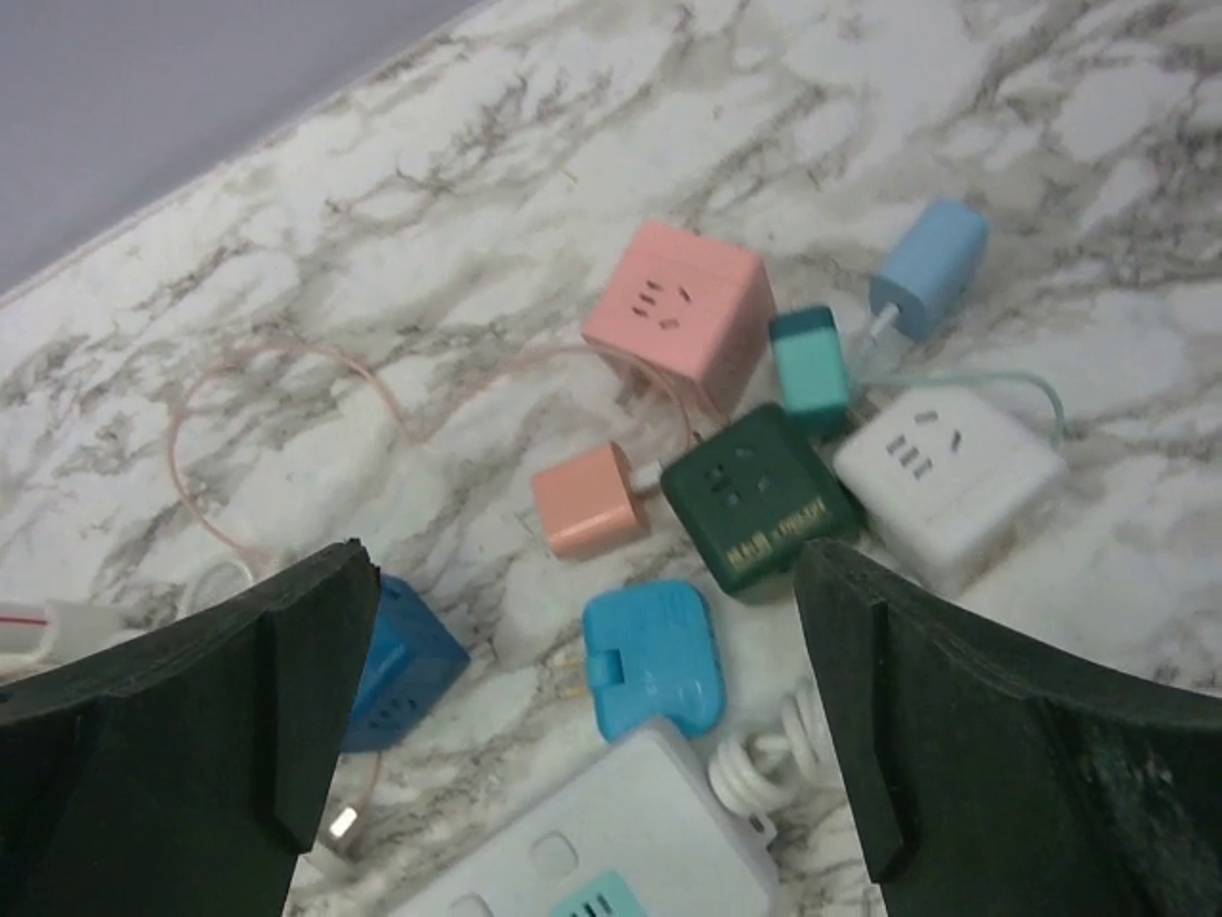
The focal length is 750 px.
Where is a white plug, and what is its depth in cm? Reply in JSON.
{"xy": [944, 469], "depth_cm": 25.5}
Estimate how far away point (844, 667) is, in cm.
12.3
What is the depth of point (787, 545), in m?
0.271
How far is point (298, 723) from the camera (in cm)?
11.3
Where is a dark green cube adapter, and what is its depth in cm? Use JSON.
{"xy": [753, 491], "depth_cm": 27.8}
